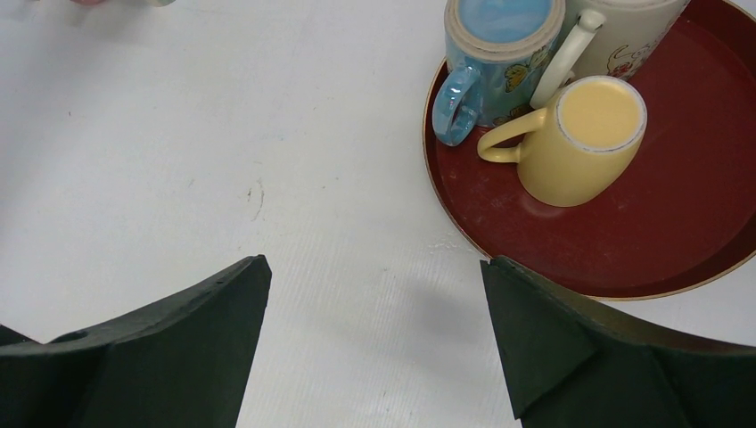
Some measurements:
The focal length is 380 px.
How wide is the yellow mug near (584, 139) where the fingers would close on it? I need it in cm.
11.2
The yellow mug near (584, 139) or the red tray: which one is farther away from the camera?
red tray
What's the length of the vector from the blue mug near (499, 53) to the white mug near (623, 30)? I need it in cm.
9.5
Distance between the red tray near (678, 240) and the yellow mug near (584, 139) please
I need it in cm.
15.3
